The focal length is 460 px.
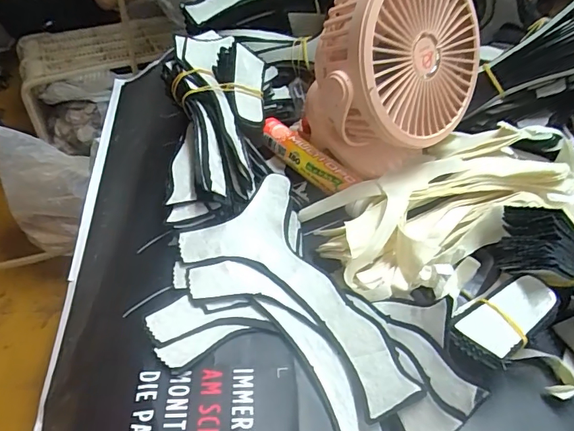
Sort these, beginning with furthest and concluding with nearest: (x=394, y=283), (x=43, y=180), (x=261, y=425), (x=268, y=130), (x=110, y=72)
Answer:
(x=110, y=72)
(x=43, y=180)
(x=268, y=130)
(x=394, y=283)
(x=261, y=425)

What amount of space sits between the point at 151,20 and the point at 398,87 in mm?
1102

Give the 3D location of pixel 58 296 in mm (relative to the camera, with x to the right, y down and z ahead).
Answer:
(-558, 199, 1129)

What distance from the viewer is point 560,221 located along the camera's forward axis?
28.2cm

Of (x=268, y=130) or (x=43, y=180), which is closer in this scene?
(x=268, y=130)

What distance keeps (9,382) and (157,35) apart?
0.883m

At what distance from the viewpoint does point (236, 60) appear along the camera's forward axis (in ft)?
1.240

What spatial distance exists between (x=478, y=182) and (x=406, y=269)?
98mm

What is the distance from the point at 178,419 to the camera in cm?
26.0

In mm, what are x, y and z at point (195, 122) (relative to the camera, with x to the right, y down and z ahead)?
(-74, -76, 375)

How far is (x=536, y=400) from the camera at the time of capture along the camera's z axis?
274 mm

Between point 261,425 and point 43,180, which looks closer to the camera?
point 261,425

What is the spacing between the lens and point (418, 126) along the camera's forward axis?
0.331 metres

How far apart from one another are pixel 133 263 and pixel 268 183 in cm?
12.2

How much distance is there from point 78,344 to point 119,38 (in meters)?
1.014

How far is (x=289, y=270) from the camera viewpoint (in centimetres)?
31.9

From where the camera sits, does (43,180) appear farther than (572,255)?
Yes

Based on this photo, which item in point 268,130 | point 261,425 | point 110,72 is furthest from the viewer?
point 110,72

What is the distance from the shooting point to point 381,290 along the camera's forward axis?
29.9 centimetres

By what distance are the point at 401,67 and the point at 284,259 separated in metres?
0.154

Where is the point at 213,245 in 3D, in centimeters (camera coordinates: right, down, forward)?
(-5.1, 2.1, 32.3)

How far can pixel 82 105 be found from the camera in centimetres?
123.9

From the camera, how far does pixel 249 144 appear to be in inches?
15.32
